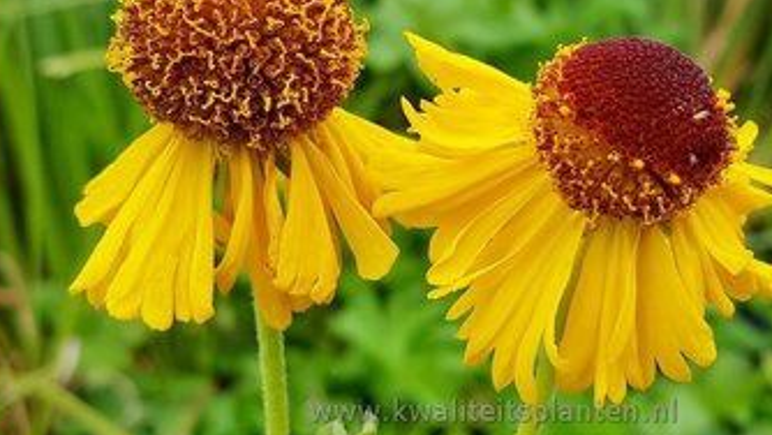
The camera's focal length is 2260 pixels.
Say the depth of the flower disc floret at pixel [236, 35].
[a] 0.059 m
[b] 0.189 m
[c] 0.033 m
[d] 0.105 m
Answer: b
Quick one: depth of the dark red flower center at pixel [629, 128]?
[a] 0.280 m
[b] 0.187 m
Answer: b
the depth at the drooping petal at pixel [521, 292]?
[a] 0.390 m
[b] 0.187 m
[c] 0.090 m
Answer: b
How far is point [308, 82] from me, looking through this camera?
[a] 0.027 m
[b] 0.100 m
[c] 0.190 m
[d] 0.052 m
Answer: c
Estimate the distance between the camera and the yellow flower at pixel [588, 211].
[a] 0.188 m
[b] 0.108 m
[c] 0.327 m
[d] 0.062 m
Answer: a
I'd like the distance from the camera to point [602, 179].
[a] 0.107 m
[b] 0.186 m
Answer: b
